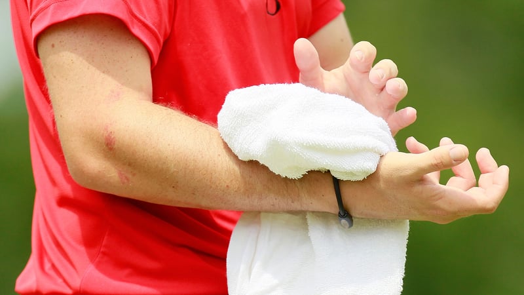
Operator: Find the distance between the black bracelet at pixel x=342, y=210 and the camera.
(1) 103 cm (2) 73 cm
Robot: 1
